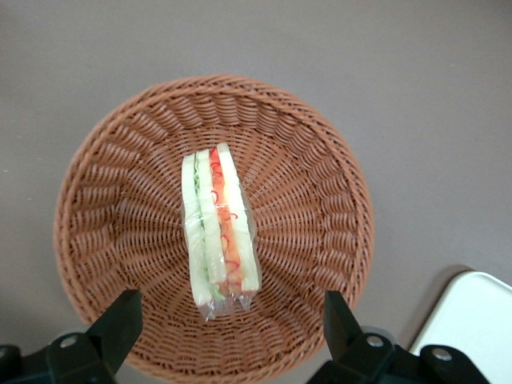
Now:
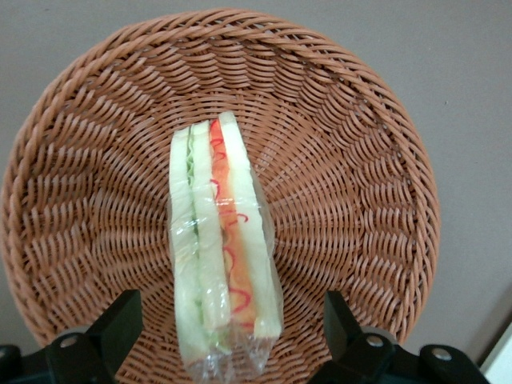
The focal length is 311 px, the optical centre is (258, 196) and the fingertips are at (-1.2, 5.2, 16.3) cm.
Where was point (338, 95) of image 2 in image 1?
[301, 133]
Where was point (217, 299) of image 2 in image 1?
[218, 264]
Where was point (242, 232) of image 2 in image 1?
[233, 224]
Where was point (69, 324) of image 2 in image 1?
[100, 300]
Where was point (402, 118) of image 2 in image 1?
[345, 149]
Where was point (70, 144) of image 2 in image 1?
[107, 165]
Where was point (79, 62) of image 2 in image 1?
[120, 108]
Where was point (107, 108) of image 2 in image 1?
[135, 139]
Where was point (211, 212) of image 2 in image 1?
[212, 212]
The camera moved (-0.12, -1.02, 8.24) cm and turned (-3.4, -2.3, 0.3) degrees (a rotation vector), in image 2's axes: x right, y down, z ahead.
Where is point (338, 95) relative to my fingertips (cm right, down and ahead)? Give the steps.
In image 1: (301, 133)
Lens distortion: small
Without the rotation = (301, 133) rotated by (3.4, 2.3, -0.3) degrees = (314, 113)
Disparity in x = 314 - 338 = -24 px
Pixels from centre = 314 - 258 = 56 px
Depth = (focal length * move right - pixels from centre * move ahead) / disparity = (311 * (-0.12) - 56 * 8.24) / (-24) = (-37.32 - 461.44) / (-24) = -498.76 / (-24) = 20.8 cm
Right of the camera = (x - centre x) * depth / focal length = (338 - 258) * 20.8 / 311 = 5.4 cm
Down from the camera = (y - centre y) * depth / focal length = (95 - 196) * 20.8 / 311 = -6.8 cm
From the fingertips = (right, down, depth) - fingertips = (5.4, -6.8, 20.8) - (-1.2, 5.2, 16.3) = (6.6, -12.0, 4.5) cm
Between the fingers? no
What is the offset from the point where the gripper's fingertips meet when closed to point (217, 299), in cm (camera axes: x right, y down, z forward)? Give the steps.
In image 1: (218, 264)
Lens distortion: small
Without the rotation = (218, 264) rotated by (3.4, 2.3, -0.3) degrees = (231, 245)
Disparity in y = 245 - 299 = -54 px
Pixels from centre = 245 - 196 = 49 px
Depth = (focal length * move down - pixels from centre * move ahead) / disparity = (311 * (-1.02) - 49 * 8.24) / (-54) = (-317.22 - 403.76) / (-54) = -720.98 / (-54) = 13.4 cm
Right of the camera = (x - centre x) * depth / focal length = (217 - 258) * 13.4 / 311 = -1.8 cm
Down from the camera = (y - centre y) * depth / focal length = (299 - 196) * 13.4 / 311 = 4.4 cm
From the fingertips = (right, down, depth) - fingertips = (-1.8, 4.4, 13.4) - (-1.2, 5.2, 16.3) = (-0.6, -0.8, -2.9) cm
Between the fingers? maybe
